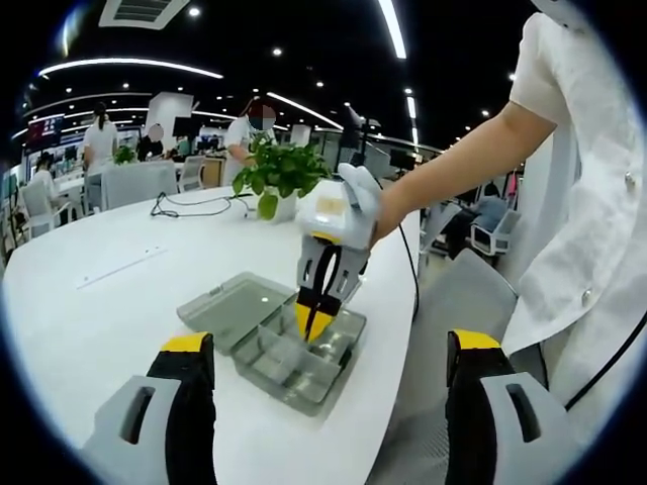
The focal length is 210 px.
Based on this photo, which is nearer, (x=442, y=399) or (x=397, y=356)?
(x=442, y=399)

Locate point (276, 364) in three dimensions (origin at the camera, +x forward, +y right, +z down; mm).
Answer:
(237, -67, 158)

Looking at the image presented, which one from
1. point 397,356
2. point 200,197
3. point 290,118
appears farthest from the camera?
point 290,118

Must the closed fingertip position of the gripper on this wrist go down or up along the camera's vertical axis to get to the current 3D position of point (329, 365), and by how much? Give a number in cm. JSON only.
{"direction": "down", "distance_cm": 7.7}

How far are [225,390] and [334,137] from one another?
5.527 m

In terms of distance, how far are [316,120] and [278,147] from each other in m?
5.245

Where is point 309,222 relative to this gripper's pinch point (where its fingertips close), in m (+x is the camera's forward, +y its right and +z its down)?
(0.071, -0.020, -0.075)

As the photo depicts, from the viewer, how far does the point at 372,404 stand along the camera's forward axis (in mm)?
199

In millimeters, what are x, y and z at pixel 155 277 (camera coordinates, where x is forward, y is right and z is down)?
(322, -351, 73)

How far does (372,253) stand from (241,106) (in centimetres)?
602.8

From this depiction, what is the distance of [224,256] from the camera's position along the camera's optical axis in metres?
0.465

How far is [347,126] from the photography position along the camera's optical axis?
6.438 feet

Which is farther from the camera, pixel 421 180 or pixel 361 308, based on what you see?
pixel 361 308

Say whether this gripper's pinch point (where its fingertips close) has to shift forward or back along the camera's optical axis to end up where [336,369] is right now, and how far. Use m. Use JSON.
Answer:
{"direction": "forward", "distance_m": 0.085}

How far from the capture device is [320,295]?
9.73 inches

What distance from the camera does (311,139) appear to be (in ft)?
16.589

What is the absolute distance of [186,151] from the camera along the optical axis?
9.212 feet

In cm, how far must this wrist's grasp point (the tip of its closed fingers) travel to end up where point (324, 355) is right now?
18.0

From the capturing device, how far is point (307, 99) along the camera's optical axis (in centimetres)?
439.4

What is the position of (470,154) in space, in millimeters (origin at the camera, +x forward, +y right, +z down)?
(217, 186, -115)

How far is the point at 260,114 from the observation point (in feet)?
4.449

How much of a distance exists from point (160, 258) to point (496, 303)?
0.657 metres

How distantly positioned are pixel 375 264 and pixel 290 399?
43.0 cm

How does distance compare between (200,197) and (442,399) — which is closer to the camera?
(442,399)

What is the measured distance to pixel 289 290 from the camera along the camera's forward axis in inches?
13.39

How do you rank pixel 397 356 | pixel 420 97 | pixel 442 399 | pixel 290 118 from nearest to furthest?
pixel 442 399 < pixel 397 356 < pixel 420 97 < pixel 290 118

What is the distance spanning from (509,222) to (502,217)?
0.110 metres
